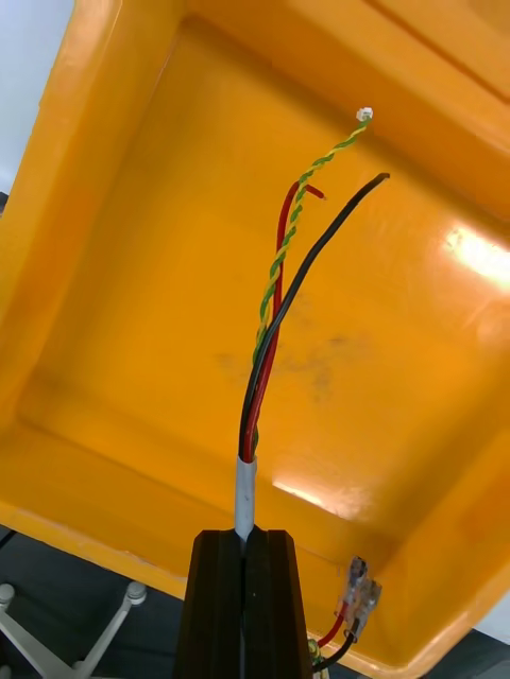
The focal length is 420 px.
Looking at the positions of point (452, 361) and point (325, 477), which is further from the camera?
point (325, 477)

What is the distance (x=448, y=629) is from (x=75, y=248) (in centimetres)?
32.7

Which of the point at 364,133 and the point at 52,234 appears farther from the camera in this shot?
the point at 364,133

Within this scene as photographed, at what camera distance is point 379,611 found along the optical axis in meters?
0.304

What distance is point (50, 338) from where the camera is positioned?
10.48 inches

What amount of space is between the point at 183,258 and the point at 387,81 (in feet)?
0.450

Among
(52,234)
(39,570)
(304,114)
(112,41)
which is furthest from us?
(39,570)

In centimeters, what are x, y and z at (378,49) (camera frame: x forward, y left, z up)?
(15.9, -5.1, 11.2)

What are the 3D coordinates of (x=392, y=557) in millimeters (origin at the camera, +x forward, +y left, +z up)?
(323, -114, -170)

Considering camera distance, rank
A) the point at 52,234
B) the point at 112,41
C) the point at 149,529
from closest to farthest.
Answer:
1. the point at 112,41
2. the point at 52,234
3. the point at 149,529

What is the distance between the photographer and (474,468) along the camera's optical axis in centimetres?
29.6

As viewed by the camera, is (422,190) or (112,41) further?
(422,190)

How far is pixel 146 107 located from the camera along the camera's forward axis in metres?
0.223

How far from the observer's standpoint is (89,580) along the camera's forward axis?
1305mm

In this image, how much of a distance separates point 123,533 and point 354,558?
0.578 ft

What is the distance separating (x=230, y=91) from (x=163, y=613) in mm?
1569

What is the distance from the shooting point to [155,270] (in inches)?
9.92

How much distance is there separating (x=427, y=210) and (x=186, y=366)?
173 millimetres

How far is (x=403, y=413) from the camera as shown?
0.933 ft

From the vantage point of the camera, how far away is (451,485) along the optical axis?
0.998 feet

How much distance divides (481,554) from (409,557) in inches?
2.45

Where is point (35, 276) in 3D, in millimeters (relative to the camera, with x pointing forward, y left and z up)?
(205, 103, 31)

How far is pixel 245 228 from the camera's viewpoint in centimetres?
24.4
